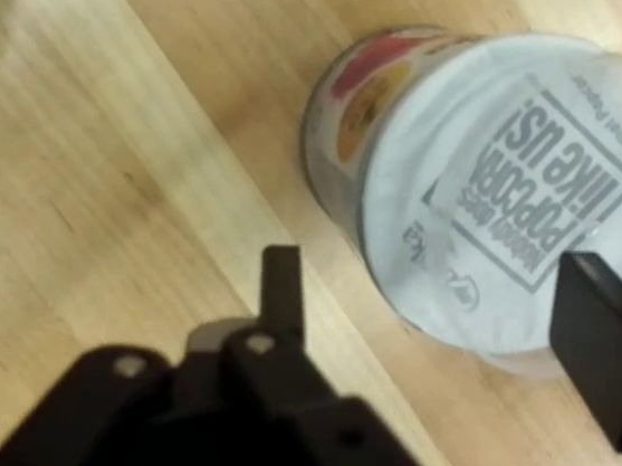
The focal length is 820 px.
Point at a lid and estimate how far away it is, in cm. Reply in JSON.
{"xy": [547, 157], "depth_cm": 18.4}
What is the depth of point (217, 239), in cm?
27.7
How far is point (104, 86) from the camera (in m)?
0.260
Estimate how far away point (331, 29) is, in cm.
26.4
